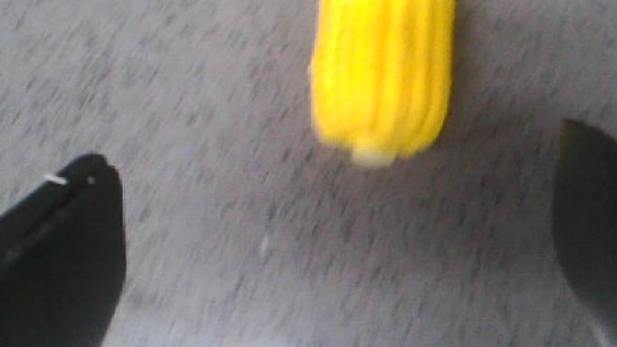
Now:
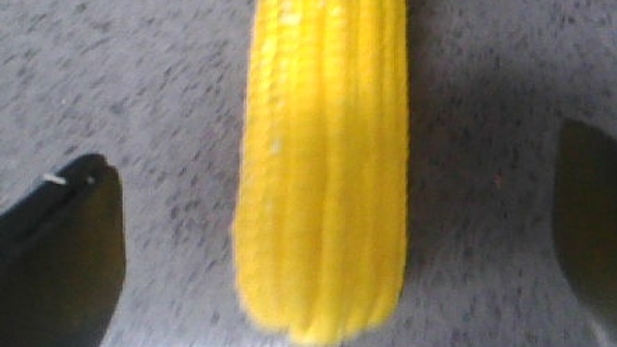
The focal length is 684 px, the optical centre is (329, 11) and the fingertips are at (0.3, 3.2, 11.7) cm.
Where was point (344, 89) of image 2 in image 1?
out of view
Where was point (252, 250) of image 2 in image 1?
[331, 72]
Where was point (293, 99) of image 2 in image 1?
out of view
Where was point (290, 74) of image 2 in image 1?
out of view
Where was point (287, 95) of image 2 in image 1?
out of view
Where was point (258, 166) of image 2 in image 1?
[335, 12]
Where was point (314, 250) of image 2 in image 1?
[379, 72]
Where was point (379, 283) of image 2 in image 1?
[428, 101]
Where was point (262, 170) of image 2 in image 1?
[339, 13]
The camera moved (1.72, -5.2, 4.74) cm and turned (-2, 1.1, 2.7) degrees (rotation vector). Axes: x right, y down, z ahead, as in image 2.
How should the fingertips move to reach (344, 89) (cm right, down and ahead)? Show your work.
Match in image 1: out of view, so can't triangulate
Depth: about 19.7 cm
Right of the camera = (x - centre x) * depth / focal length = (344 - 329) * 19.7 / 684 = 0.4 cm
Down from the camera = (y - centre y) * depth / focal length = (89 - 11) * 19.7 / 684 = 2.2 cm
Offset = (right, down, depth) - fingertips = (0.4, 2.2, 19.7) - (0.3, 3.2, 11.7) = (0.1, -1.0, 8.0) cm
If I closed now, would that point be between the fingertips? no
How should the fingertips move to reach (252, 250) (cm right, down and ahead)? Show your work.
Match in image 1: (331, 72)
Lens distortion: small
With the camera's turn undone = (331, 72) rotated by (2, -1.1, -2.7) degrees = (320, 48)
Parallax in y = 48 - 250 = -202 px
Pixels from centre = 48 - 11 = 37 px
Depth = (focal length * move down - pixels from centre * move ahead) / parallax = (684 * (-5.2) - 37 * 4.74) / (-202) = (-3556.8 - 175.38) / (-202) = -3732.18 / (-202) = 18.5 cm
Right of the camera = (x - centre x) * depth / focal length = (252 - 329) * 18.5 / 684 = -2.1 cm
Down from the camera = (y - centre y) * depth / focal length = (250 - 11) * 18.5 / 684 = 6.5 cm
Offset = (right, down, depth) - fingertips = (-2.1, 6.5, 18.5) - (0.3, 3.2, 11.7) = (-2.4, 3.3, 6.8) cm
If I closed now, would that point be between the fingertips? no
